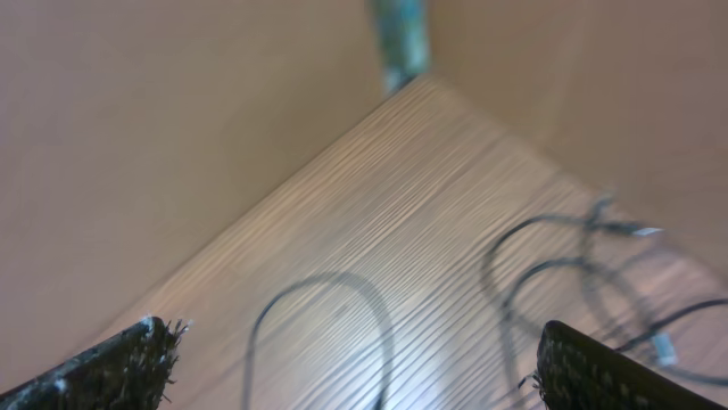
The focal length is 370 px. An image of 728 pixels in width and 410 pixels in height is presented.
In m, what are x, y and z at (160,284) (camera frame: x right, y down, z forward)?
(-0.286, 0.115, 0.525)

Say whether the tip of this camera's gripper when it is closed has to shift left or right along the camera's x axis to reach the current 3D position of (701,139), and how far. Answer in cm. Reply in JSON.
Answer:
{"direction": "right", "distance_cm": 27.5}

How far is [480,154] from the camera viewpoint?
0.499 m

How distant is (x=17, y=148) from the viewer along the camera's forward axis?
12.33 inches

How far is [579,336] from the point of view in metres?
0.081

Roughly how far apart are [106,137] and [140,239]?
0.502 ft

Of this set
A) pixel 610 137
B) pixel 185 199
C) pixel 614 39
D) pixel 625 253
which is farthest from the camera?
pixel 185 199

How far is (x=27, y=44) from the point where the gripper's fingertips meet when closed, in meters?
0.344

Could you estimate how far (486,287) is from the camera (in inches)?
16.61

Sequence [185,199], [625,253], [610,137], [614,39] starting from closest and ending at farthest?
[614,39] → [610,137] → [625,253] → [185,199]

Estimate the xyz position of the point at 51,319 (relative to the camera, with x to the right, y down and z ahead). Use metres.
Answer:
(-0.380, 0.142, 0.449)

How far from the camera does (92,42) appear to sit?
0.298 m

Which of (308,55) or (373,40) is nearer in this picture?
(308,55)

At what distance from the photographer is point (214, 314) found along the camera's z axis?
0.489 meters

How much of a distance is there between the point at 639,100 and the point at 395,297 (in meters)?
0.310

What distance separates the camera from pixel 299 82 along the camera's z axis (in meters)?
0.451

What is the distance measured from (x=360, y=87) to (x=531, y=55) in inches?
8.88

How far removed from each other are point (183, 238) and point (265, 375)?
21.1 centimetres

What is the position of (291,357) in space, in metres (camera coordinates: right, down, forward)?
(-0.082, 0.184, 0.440)

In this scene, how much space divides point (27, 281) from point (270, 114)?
12.69 inches

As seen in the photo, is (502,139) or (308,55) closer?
(308,55)

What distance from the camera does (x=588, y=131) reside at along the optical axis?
38.8cm

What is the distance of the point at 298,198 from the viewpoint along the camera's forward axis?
53.6 centimetres

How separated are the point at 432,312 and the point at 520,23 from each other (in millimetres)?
321

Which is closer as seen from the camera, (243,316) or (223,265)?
(243,316)

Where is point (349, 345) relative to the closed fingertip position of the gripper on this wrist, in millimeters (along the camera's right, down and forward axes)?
(-13, 131, 336)

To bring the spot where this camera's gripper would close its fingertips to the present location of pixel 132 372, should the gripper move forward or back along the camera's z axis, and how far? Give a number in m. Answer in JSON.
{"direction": "back", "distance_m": 0.020}
